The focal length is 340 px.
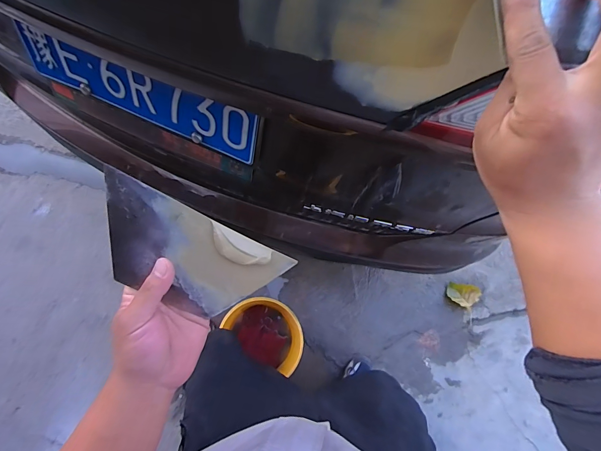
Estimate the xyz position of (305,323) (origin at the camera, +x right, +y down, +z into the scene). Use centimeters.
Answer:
(1.5, 37.7, 130.4)

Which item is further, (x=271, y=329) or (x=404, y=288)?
(x=404, y=288)

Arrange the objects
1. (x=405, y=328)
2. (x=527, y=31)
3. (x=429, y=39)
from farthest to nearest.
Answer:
(x=405, y=328) > (x=429, y=39) > (x=527, y=31)

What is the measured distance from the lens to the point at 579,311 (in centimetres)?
25.0

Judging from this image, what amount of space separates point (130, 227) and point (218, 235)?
3.23 inches

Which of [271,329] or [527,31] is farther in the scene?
[271,329]

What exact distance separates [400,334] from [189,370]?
1.14 metres

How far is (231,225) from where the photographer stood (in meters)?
0.83

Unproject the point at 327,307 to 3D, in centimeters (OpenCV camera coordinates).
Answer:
(9.9, 31.9, 132.1)

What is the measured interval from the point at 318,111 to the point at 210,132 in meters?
0.22

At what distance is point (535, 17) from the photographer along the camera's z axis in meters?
0.21

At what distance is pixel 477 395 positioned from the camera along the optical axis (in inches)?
51.69

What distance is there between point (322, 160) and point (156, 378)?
1.308 feet

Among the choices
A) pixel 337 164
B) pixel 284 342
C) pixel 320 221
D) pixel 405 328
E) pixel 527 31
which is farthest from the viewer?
pixel 405 328

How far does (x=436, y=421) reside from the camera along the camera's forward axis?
1248 millimetres

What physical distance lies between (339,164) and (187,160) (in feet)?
1.04

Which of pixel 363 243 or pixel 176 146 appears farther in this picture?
pixel 363 243

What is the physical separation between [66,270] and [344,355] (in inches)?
45.04

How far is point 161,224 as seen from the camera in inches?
11.51

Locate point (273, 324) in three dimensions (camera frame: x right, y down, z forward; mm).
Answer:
(-102, 360, 1229)

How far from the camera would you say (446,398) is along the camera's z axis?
126.5cm

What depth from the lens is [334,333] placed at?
130.3cm

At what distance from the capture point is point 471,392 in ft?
4.34
